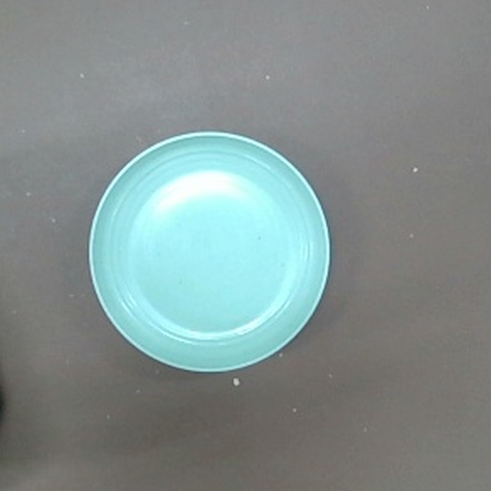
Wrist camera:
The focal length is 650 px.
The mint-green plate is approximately 19.8 centimeters in width.
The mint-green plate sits 55.5 centimeters from the camera.
